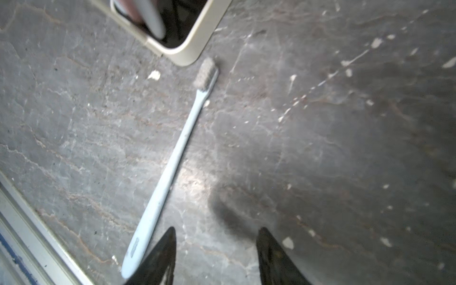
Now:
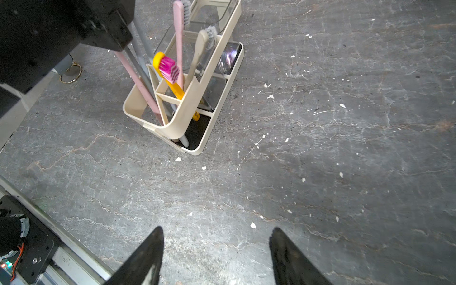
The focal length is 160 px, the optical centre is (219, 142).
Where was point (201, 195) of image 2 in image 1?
[193, 158]
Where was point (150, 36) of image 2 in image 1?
out of view
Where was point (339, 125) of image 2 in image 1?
out of view
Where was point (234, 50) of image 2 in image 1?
out of view
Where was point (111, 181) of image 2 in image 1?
[44, 98]
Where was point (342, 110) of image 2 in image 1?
out of view
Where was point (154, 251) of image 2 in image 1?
on the gripper
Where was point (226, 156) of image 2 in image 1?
[259, 84]
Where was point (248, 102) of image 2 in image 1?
out of view
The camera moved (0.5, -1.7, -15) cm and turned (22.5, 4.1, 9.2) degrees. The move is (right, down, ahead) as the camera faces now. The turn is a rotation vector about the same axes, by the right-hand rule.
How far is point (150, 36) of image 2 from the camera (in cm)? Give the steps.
In image 1: out of view, so can't triangulate
Depth ≈ 41.6 cm
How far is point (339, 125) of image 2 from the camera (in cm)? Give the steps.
In image 1: out of view, so can't triangulate
Depth ≈ 24.8 cm
